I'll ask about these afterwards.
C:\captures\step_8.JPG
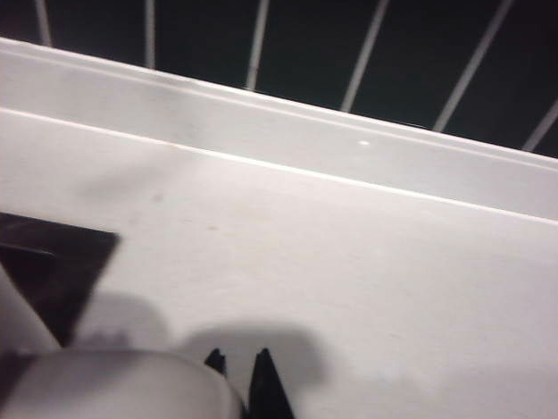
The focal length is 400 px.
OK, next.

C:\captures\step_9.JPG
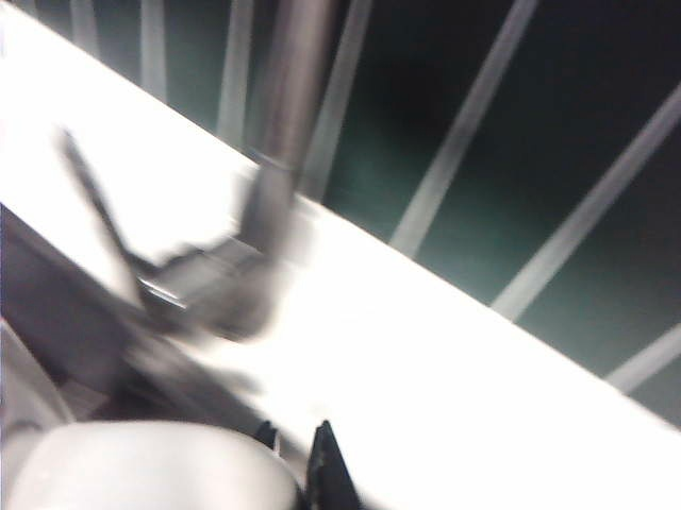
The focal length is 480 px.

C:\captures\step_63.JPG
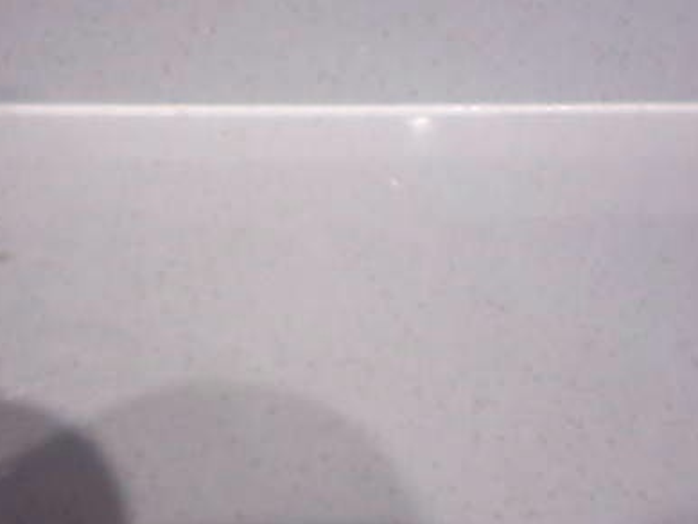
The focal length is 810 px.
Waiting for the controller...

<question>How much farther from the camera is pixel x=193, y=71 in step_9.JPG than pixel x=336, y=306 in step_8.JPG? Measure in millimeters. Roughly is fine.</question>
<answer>90 mm.</answer>
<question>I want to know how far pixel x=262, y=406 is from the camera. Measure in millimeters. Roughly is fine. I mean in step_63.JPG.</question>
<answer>About 195 mm.</answer>
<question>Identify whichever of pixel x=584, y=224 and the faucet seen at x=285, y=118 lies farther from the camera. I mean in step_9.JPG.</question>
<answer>Pixel x=584, y=224.</answer>
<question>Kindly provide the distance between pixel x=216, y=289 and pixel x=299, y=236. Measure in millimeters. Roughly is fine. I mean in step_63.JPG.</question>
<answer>About 35 mm.</answer>
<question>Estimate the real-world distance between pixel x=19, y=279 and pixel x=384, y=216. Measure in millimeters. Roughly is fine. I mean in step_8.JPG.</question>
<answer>About 251 mm.</answer>
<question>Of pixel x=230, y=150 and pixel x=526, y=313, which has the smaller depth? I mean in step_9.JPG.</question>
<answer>Pixel x=526, y=313.</answer>
